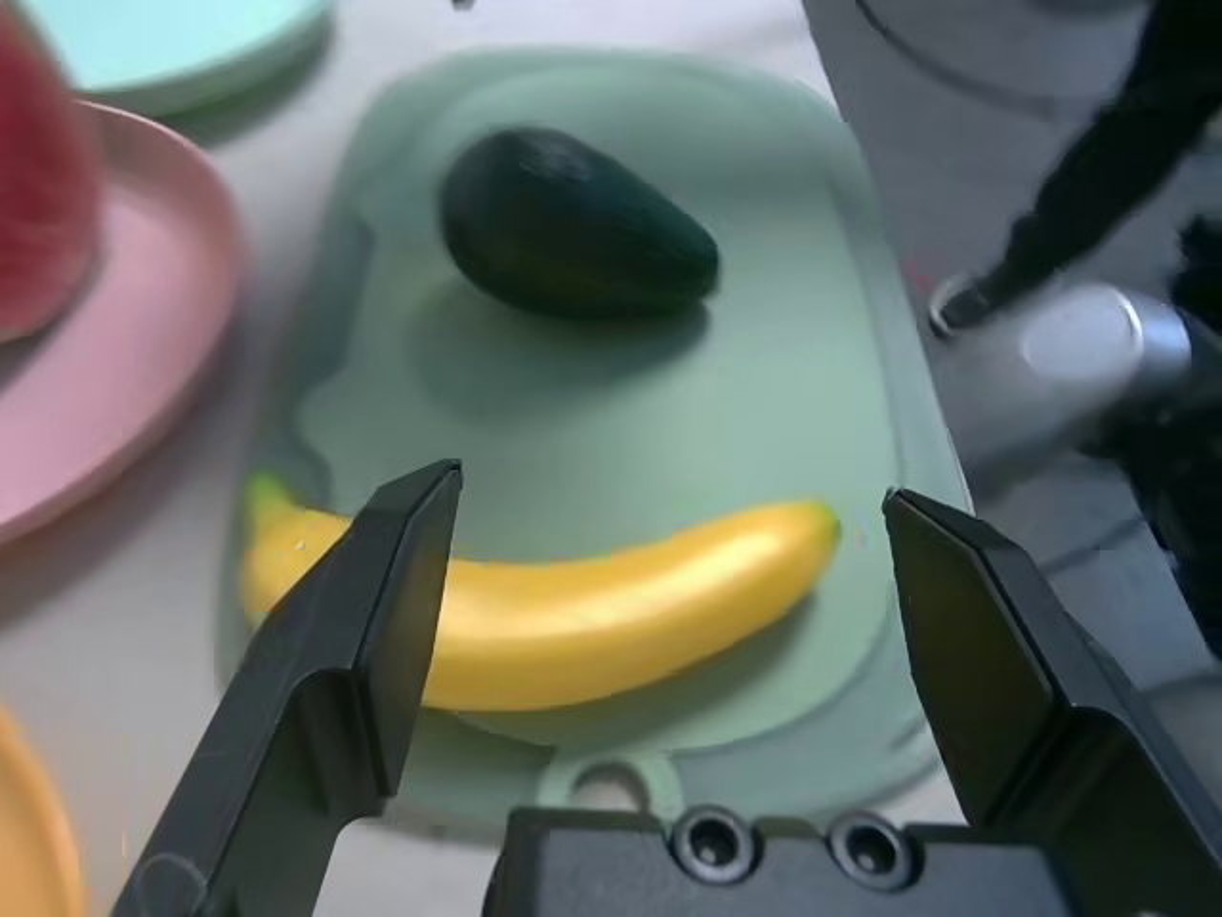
Query: With col = int(2 * x / width), which index would the pink plate @ x=90, y=390 get, column 0 or column 1?
Result: column 0
Query: Pushing it away from the image centre, which direction does the pink plate @ x=90, y=390 go: left or right?
Result: left
